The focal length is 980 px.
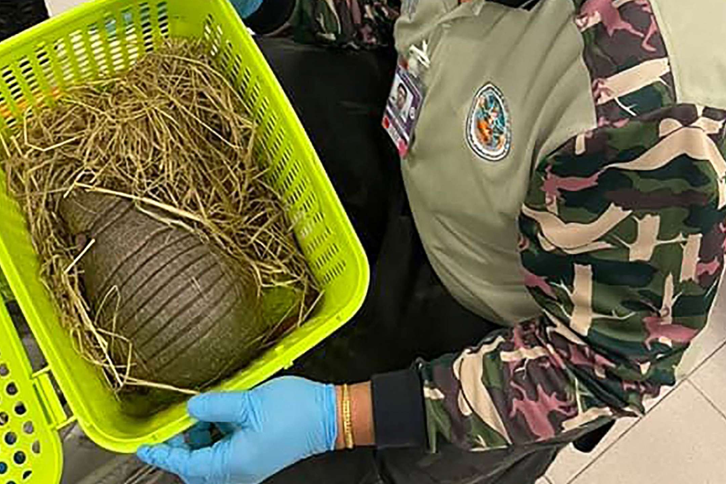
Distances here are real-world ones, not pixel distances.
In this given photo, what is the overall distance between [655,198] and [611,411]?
21 cm

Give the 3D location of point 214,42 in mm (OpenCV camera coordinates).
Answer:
(-151, -203, 988)

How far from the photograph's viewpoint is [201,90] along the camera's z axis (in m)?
0.98

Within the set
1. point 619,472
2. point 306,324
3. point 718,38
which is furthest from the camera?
point 619,472

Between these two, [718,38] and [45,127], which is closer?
[718,38]

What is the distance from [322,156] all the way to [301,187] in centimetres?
18

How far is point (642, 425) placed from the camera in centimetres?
147

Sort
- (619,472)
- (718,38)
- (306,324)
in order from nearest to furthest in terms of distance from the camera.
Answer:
(718,38) → (306,324) → (619,472)

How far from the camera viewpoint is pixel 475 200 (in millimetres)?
905

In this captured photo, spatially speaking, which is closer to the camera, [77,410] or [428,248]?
[77,410]

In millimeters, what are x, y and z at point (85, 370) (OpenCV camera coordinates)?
(-249, 115, 873)

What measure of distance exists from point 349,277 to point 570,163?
0.71 ft

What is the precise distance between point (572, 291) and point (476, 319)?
199 mm

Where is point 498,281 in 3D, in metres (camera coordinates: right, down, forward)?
(0.13, 0.04, 0.95)

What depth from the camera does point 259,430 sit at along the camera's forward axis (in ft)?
2.88

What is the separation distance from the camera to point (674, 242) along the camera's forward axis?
75 centimetres

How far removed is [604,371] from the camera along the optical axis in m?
0.83

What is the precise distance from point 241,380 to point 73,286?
0.63 feet

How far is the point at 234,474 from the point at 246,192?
0.91 feet

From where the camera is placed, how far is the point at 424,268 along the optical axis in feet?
3.40

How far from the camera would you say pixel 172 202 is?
3.11 feet

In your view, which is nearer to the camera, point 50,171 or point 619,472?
point 50,171

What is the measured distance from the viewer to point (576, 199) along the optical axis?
767mm
